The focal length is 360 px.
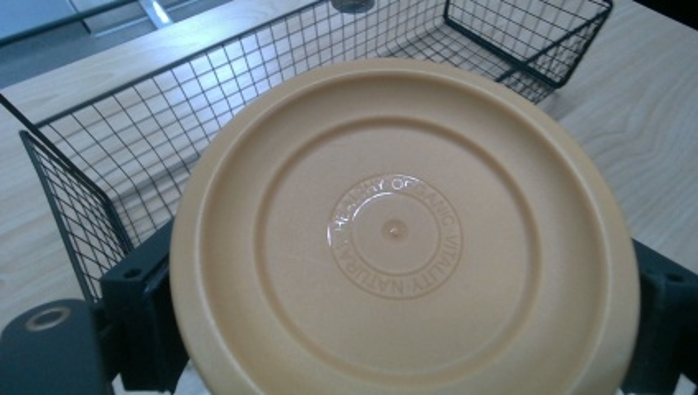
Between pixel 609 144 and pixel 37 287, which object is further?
pixel 609 144

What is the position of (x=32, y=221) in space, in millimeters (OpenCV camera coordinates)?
(-229, 17, 256)

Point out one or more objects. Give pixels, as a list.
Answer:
- lid (404, 239)
- basket (66, 198)

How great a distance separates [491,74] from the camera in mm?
333

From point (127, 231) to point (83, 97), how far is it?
0.517ft

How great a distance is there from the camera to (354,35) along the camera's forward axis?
14.15 inches

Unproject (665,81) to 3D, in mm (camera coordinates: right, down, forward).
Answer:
(294, -108, 330)

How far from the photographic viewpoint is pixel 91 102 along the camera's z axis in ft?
0.709

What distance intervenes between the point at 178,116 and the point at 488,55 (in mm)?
295

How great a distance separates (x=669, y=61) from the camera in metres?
0.344

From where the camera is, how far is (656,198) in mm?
265

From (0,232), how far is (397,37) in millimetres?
368

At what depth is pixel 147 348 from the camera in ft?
0.211

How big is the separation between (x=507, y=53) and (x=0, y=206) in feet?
1.457

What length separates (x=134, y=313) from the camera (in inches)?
2.46

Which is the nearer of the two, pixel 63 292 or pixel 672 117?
pixel 63 292

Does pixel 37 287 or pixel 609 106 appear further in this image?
pixel 609 106

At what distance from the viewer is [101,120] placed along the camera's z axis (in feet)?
1.010
